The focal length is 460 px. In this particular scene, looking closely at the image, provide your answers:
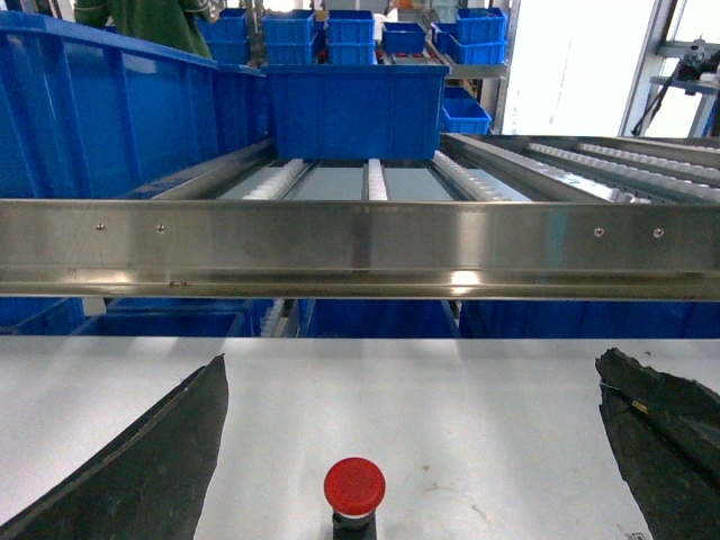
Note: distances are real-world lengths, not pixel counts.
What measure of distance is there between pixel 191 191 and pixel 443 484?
0.442m

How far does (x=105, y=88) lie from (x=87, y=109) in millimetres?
39

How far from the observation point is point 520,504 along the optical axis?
1.138ft

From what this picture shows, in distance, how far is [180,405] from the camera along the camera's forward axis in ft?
0.269

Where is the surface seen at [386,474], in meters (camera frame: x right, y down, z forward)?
(0.013, 0.157, 0.368)

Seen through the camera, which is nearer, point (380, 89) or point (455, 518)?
point (455, 518)

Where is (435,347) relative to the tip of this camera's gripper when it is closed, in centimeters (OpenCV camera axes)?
(6.5, 5.2, 40.9)

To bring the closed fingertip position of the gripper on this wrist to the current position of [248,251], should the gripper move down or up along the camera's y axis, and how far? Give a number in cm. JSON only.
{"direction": "up", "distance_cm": 5.0}

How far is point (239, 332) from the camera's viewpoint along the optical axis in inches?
39.69

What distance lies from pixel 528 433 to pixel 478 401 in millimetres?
54

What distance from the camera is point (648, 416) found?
0.278 feet

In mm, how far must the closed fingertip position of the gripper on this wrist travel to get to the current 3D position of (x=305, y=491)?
296

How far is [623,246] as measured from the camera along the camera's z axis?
0.423 metres

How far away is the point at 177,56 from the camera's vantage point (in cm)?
61.3

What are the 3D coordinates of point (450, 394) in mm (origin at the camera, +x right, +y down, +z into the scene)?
(79, 112, 448)

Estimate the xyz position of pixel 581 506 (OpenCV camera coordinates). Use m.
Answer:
(0.161, 0.173, 0.346)

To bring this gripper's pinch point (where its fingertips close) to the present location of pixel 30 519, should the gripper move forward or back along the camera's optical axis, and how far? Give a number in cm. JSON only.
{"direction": "back", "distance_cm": 3.9}

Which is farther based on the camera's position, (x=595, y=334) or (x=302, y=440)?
(x=595, y=334)

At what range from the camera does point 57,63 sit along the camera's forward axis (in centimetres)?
40.6

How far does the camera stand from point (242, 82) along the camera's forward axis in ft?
2.851

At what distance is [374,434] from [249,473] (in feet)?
0.358

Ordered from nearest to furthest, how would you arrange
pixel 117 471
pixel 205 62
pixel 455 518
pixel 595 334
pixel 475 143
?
pixel 117 471, pixel 455 518, pixel 205 62, pixel 595 334, pixel 475 143

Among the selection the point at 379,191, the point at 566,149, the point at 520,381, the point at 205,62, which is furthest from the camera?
the point at 566,149

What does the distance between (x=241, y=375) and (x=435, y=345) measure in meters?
0.212

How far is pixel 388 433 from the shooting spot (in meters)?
0.405

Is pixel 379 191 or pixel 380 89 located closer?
pixel 379 191

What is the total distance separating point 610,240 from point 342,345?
291mm
